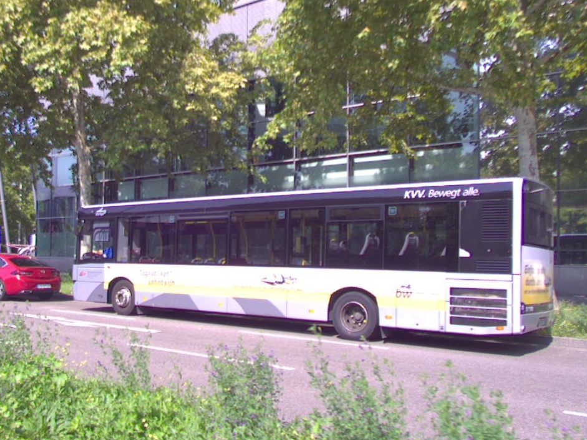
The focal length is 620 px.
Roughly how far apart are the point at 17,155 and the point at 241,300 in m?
19.1

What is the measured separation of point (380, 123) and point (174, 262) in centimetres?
701

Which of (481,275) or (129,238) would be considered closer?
(481,275)

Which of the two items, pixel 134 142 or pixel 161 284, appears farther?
pixel 134 142

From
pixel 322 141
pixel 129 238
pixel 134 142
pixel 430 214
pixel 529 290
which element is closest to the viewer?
pixel 529 290

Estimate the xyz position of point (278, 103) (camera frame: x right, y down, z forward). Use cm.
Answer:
(-45, -311, 1732)

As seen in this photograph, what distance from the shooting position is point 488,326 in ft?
33.8

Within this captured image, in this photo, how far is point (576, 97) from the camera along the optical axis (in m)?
14.2

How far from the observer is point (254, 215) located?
1459 cm

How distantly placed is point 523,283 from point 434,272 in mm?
1312

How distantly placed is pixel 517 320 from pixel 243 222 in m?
6.68

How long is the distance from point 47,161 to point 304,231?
17.0 m

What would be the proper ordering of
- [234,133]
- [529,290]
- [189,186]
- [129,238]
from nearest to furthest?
[529,290] < [129,238] < [234,133] < [189,186]

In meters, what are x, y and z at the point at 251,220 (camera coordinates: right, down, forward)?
(-1.00, 0.02, 14.41)

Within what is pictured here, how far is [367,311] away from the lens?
37.0 ft

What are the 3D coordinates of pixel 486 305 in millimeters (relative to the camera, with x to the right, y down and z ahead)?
(2929, 1284, 10163)

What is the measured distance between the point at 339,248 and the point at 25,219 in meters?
69.2

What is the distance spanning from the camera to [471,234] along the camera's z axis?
10188mm

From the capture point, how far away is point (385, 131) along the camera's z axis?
2008 centimetres

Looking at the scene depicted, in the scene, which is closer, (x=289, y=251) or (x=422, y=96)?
(x=289, y=251)

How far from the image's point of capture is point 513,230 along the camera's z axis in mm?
9893

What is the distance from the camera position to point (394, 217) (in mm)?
13393

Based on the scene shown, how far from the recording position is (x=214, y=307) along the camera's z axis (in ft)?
41.9
